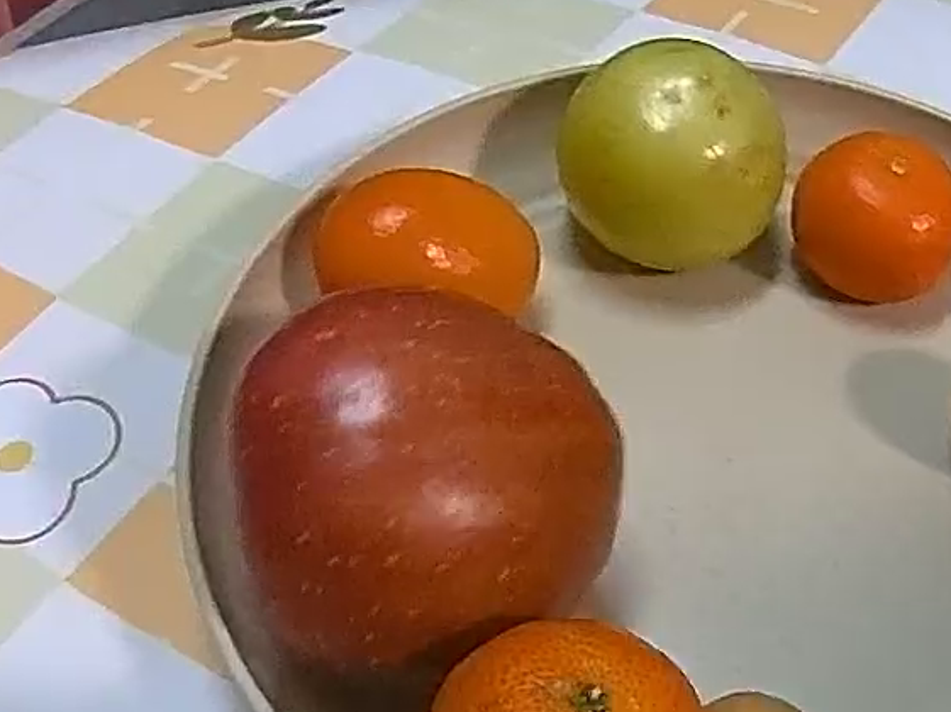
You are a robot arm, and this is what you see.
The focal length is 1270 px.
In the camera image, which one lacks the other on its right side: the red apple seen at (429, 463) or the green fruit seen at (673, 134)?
The green fruit.

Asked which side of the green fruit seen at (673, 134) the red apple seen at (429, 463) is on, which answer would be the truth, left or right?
Left.

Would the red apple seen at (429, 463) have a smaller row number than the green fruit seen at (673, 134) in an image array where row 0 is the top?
No.

